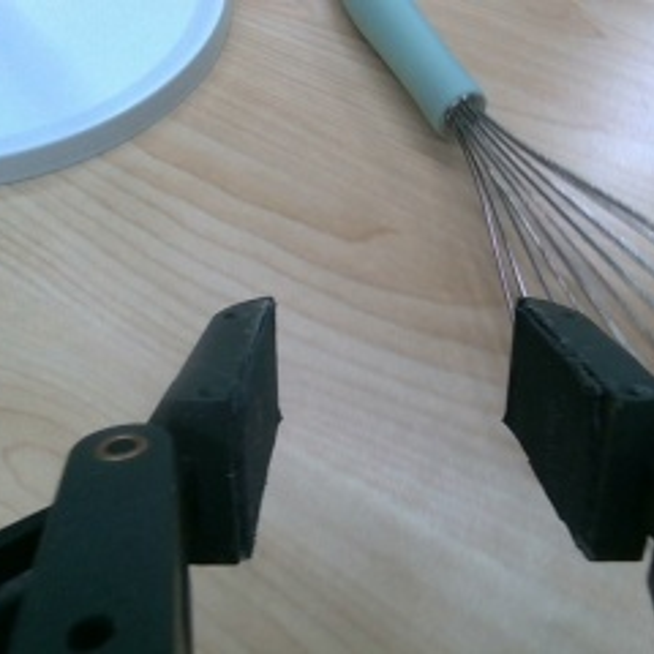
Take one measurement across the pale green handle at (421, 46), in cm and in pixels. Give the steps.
Real size ≈ 2.2 cm
Endpoints: (392, 68), (438, 34)
Size in pixels = √((438 - 392)² + (68 - 34)²) = 57 px
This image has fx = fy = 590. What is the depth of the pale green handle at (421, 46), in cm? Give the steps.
Depth = focal length × real size / size in pixels = 590 × 2.2 / 57 = 22.8 cm
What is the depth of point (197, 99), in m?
0.240
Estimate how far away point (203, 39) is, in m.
0.242
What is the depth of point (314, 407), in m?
0.180
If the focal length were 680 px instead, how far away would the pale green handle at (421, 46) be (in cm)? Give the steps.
Depth = focal length × real size / size in pixels = 680 × 2.2 / 57 = 26.2 cm
